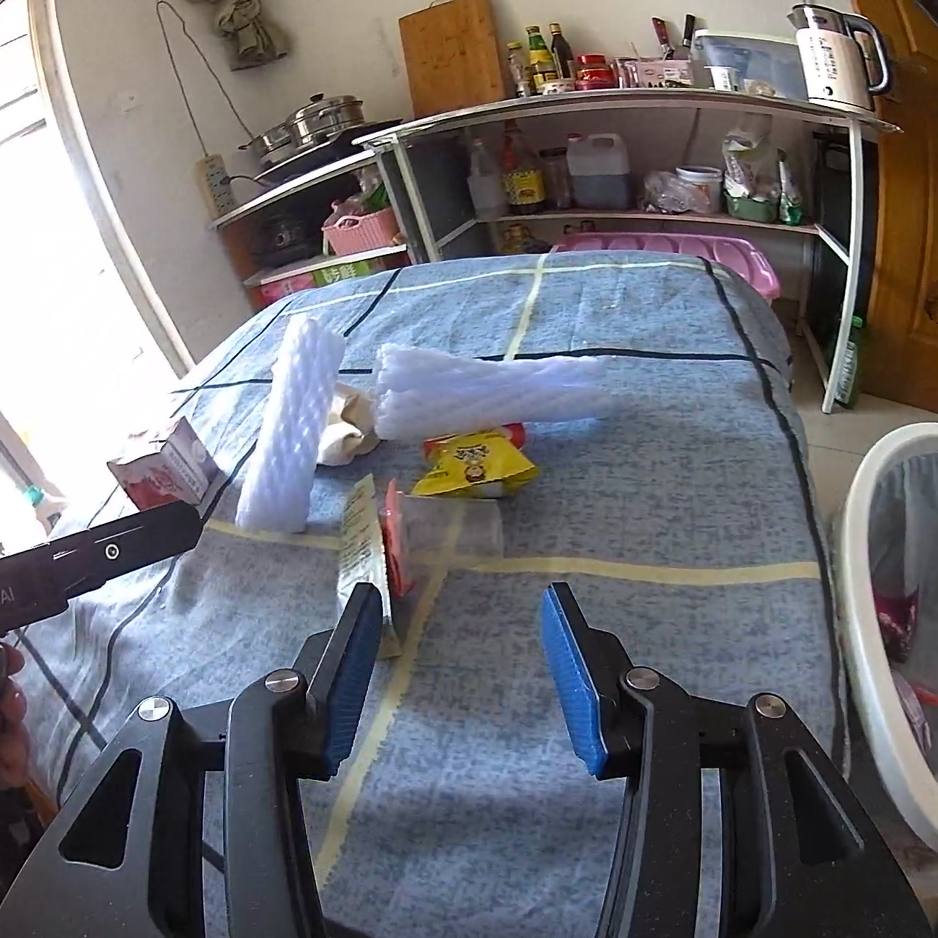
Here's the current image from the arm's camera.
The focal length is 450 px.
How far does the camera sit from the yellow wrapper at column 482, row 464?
182 mm.

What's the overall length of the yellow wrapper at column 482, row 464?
42 mm.

